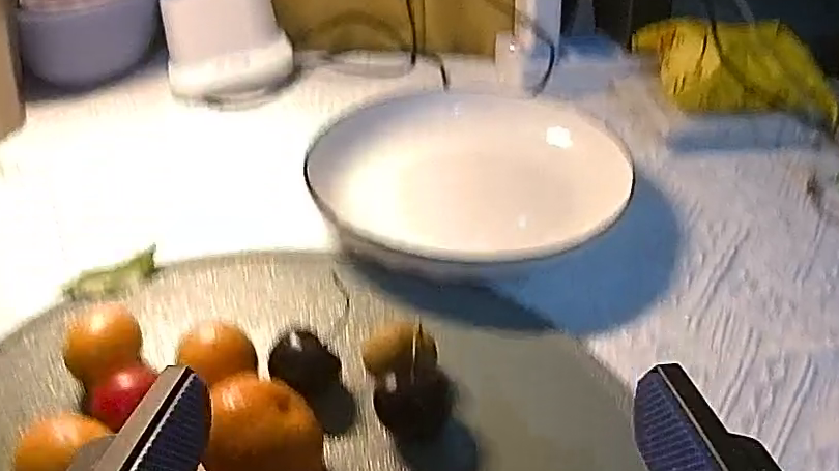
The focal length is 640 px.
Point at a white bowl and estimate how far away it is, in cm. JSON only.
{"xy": [432, 181], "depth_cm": 36.6}
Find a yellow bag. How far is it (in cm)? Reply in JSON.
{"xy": [767, 69], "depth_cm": 39.0}
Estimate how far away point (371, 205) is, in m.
0.35
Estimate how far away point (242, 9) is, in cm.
48.8
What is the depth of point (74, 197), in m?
0.36
